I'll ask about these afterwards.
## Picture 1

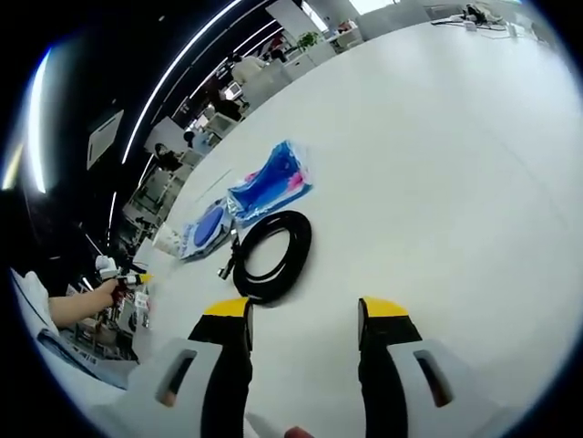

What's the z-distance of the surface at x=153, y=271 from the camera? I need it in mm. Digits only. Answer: 587
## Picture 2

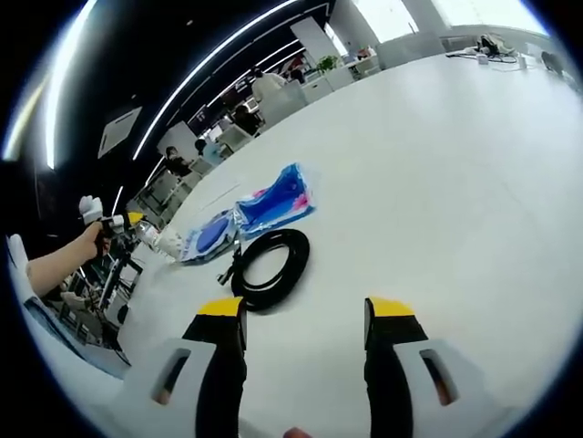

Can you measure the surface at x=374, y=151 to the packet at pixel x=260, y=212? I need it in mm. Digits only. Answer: 202
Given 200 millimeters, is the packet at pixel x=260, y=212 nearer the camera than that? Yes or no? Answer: No.
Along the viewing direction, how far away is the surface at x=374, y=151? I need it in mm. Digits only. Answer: 262
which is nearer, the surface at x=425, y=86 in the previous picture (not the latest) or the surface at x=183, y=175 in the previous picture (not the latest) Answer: surface at x=425, y=86 in the previous picture (not the latest)
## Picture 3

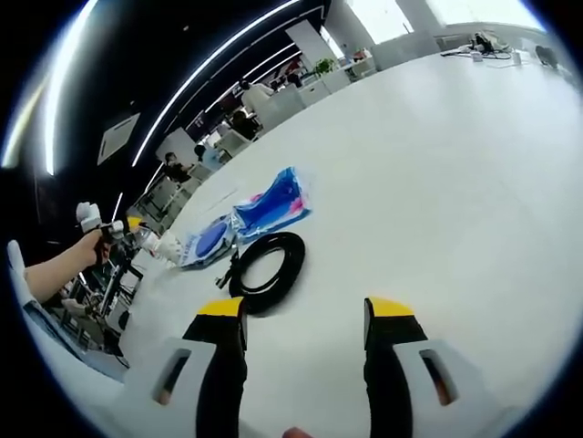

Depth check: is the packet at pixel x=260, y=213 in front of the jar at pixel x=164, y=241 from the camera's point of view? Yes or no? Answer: Yes.
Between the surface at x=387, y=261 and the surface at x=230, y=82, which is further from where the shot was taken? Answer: surface at x=230, y=82
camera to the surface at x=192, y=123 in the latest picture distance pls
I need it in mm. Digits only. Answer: 3067
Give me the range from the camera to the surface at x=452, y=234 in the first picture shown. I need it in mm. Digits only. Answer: 103
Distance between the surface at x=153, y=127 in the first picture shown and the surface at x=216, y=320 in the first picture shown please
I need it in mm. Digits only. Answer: 6346
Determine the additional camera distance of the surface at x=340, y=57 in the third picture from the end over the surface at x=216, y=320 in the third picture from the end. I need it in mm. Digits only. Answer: 551
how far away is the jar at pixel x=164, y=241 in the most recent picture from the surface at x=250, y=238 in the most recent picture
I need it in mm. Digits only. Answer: 279
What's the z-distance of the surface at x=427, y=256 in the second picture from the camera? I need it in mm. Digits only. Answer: 123
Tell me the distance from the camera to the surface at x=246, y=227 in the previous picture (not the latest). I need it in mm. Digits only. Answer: 297
